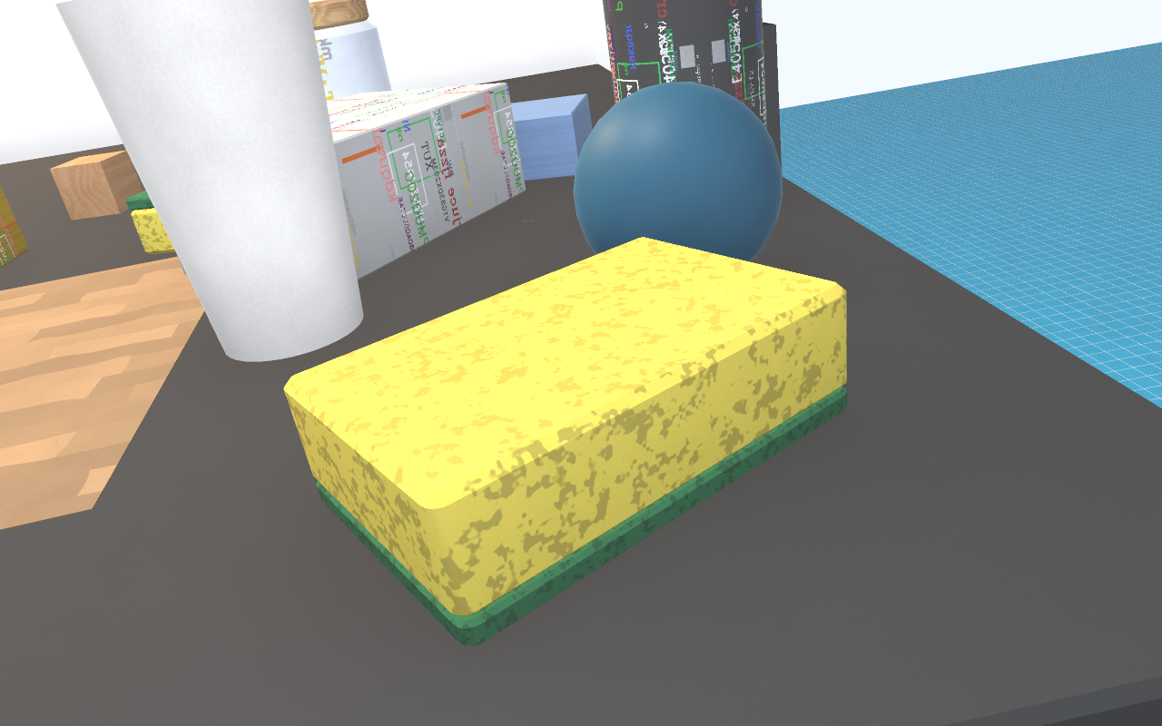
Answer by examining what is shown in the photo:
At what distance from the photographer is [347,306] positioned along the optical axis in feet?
0.946

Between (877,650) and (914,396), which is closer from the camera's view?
(877,650)

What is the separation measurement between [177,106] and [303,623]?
0.512 ft

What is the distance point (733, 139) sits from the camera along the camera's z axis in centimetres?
24.2

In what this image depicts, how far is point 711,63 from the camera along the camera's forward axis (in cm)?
33.2

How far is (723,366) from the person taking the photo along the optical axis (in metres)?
0.167

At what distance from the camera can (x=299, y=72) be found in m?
0.252

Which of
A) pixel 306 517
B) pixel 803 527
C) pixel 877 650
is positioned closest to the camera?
pixel 877 650

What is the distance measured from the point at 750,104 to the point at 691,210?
0.130m

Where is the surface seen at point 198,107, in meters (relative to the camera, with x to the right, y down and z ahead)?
(-0.108, -0.072, 0.237)

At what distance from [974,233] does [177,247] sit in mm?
2734

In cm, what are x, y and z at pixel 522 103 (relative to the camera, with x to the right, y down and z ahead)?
(-3.4, -15.1, 48.7)

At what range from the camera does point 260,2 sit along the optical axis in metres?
0.236

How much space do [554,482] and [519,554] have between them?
14 millimetres

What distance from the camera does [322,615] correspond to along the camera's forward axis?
161mm

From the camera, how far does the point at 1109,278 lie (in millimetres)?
2193

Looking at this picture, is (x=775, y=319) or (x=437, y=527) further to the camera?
(x=775, y=319)
